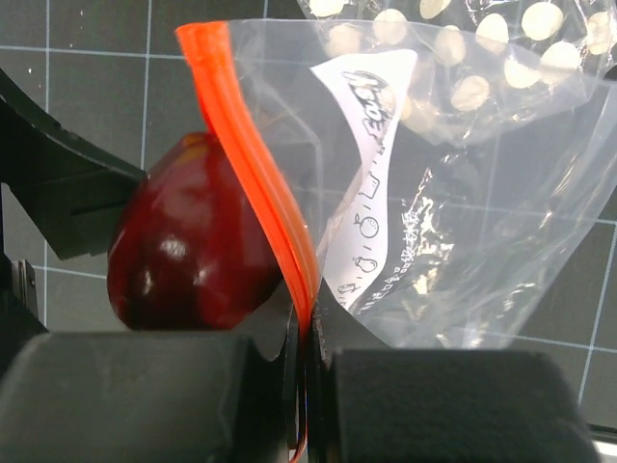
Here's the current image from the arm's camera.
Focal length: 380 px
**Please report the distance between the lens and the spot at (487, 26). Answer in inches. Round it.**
~12in

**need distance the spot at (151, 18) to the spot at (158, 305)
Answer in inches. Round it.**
~13in

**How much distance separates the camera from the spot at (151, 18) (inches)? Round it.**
~13in

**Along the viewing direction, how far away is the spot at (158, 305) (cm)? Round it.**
~12cm

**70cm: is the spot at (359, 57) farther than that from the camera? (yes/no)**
No

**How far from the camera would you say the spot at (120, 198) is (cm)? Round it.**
~17cm

